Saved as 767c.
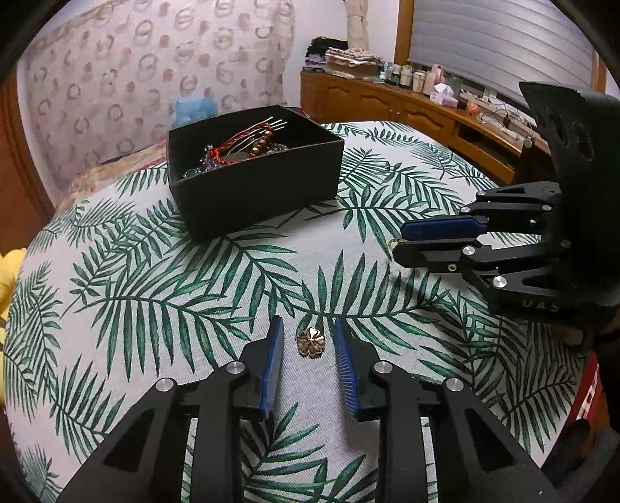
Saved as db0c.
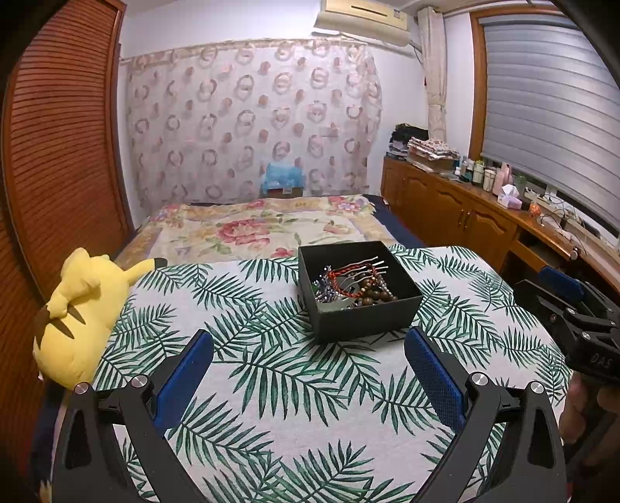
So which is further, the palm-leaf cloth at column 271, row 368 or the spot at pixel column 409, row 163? the spot at pixel column 409, row 163
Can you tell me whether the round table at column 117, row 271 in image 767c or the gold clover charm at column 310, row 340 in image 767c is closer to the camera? the gold clover charm
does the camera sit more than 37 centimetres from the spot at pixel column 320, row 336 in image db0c no
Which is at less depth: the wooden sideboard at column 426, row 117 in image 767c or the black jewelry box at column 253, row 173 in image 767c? the black jewelry box
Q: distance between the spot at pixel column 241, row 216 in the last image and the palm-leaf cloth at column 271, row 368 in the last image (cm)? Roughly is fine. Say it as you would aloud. one hundred seventeen centimetres
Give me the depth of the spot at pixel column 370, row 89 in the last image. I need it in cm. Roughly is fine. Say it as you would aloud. one hundred seventy centimetres
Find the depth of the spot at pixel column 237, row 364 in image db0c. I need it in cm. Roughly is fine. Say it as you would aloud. twenty-four centimetres
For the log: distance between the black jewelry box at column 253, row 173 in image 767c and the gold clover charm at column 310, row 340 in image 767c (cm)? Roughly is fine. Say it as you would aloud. eleven centimetres
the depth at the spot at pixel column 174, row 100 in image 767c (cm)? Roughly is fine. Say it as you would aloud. one hundred thirty-three centimetres
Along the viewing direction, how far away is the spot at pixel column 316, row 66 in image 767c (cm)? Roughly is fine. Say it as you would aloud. one hundred fifty-three centimetres
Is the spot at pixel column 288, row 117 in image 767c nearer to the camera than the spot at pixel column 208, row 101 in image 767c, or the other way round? the spot at pixel column 288, row 117 in image 767c
